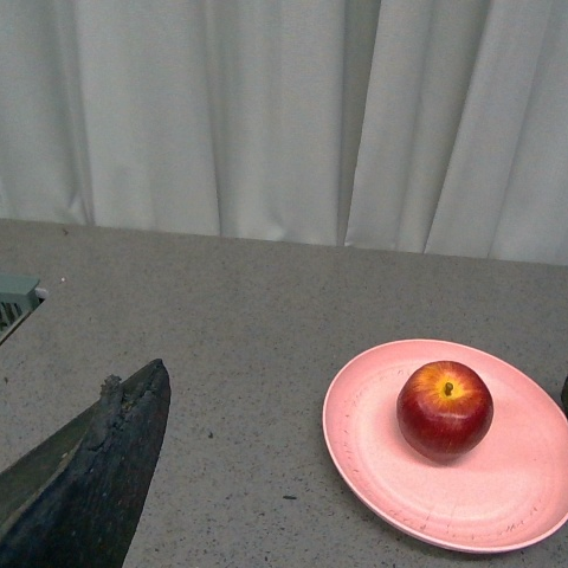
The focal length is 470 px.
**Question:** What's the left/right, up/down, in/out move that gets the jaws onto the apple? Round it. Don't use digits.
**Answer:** nine centimetres to the right, twenty centimetres down and twenty-one centimetres forward

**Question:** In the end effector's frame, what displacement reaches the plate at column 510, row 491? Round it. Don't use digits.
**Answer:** fifteen centimetres to the right, twenty-seven centimetres down and eighteen centimetres forward

